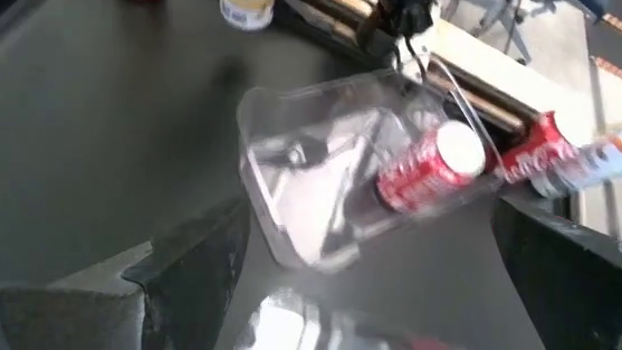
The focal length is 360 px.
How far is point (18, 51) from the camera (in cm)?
36.3
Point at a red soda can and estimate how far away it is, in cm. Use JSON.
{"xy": [556, 138], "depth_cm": 42.4}
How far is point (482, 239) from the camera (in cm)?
47.6
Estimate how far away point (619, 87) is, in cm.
241.8
